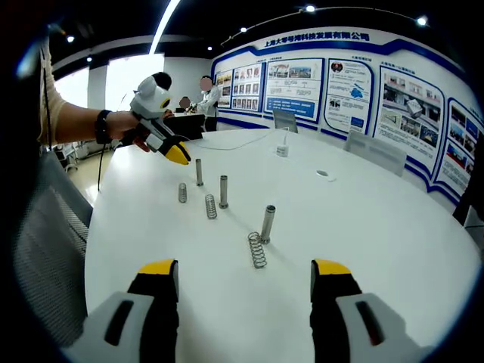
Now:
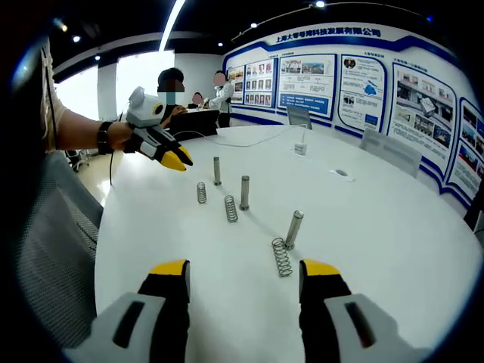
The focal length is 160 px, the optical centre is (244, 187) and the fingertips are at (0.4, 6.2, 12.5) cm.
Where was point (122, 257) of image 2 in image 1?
[111, 255]
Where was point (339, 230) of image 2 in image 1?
[315, 225]
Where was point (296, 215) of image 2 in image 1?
[268, 210]
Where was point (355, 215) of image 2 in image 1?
[334, 212]
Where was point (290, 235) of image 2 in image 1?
[264, 229]
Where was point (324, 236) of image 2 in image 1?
[300, 231]
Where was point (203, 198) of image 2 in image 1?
[183, 197]
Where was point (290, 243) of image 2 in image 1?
[266, 237]
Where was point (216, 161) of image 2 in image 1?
[198, 163]
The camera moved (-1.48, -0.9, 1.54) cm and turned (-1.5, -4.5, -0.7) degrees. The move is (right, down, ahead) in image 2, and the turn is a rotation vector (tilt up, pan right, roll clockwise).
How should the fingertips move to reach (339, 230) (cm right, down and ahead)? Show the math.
In image 1: (315, 225)
Lens distortion: too large to triangulate
Depth ≈ 21.9 cm
Right of the camera ≈ 15.3 cm
Down from the camera ≈ 7.0 cm
From the fingertips = (right, down, depth) - fingertips = (15.3, 7.0, 21.9) - (0.4, 6.2, 12.5) = (14.9, 0.8, 9.4) cm
Between the fingers? no
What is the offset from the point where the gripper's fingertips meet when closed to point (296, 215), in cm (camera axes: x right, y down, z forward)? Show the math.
In image 1: (268, 210)
Lens distortion: too large to triangulate
Depth ≈ 16.6 cm
Right of the camera ≈ 5.6 cm
Down from the camera ≈ 3.1 cm
From the fingertips = (right, down, depth) - fingertips = (5.6, 3.1, 16.6) - (0.4, 6.2, 12.5) = (5.2, -3.1, 4.1) cm
Between the fingers? no
